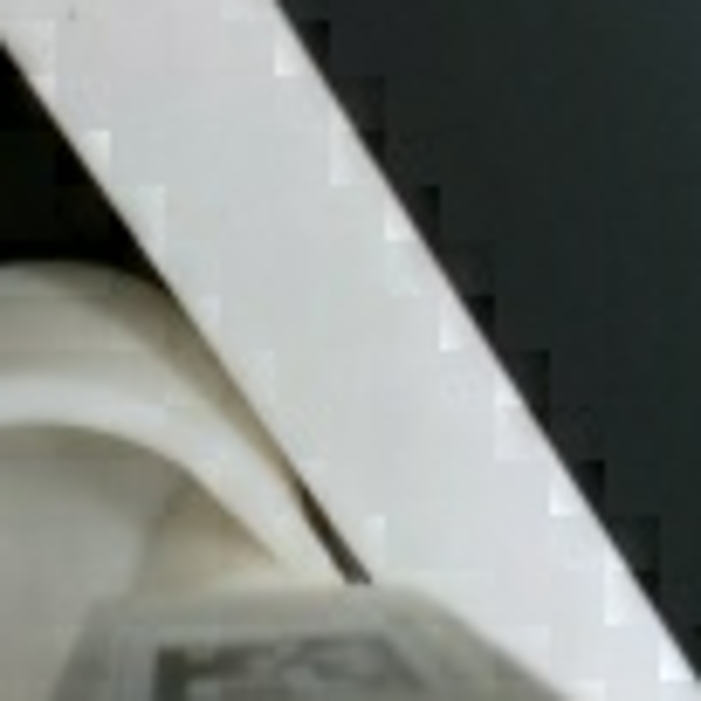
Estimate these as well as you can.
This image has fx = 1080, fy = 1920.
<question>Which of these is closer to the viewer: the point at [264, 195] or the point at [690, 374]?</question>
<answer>point at [264, 195]</answer>
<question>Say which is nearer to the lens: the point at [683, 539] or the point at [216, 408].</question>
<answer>point at [216, 408]</answer>
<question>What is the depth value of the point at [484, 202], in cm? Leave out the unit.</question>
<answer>15.9</answer>
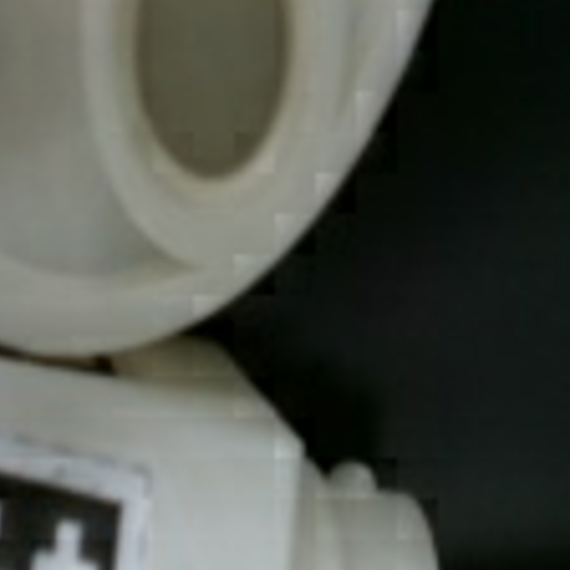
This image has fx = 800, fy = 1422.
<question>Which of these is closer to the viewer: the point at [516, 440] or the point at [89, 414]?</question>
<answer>point at [89, 414]</answer>
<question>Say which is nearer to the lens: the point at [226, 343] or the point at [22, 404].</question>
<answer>point at [22, 404]</answer>
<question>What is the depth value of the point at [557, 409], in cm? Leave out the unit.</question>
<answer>13.8</answer>
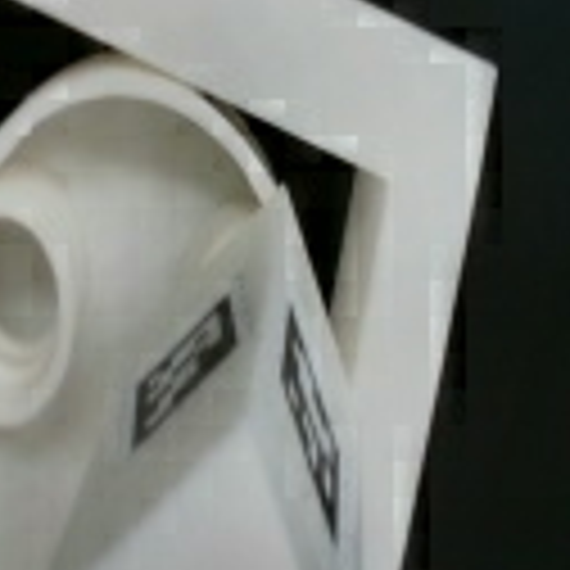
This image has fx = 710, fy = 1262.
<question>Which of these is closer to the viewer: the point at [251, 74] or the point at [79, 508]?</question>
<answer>point at [79, 508]</answer>
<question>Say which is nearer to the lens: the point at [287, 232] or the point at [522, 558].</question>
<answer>point at [287, 232]</answer>
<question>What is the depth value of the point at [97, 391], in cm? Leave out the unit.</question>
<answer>18.5</answer>
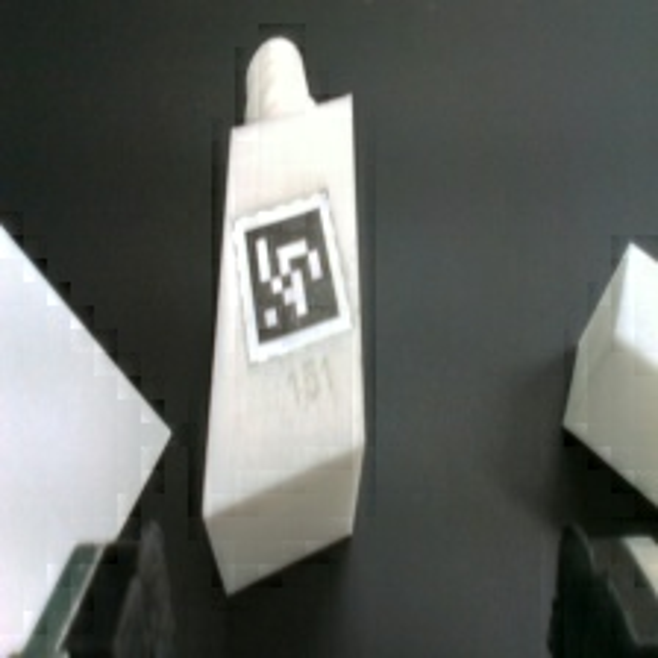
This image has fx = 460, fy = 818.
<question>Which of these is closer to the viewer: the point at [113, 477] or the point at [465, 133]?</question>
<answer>point at [113, 477]</answer>
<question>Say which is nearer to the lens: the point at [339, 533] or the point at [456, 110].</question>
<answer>point at [339, 533]</answer>
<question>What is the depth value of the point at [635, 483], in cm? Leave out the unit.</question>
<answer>13.9</answer>
